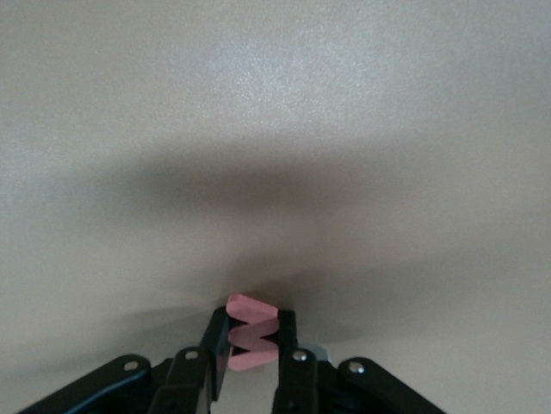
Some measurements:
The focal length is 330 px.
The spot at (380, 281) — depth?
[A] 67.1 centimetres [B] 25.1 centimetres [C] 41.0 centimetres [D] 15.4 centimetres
D
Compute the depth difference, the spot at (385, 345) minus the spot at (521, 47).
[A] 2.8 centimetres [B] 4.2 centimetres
A
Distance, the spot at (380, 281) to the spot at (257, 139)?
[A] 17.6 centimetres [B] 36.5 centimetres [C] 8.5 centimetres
C
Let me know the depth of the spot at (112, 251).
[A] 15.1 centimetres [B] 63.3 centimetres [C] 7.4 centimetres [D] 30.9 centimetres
A
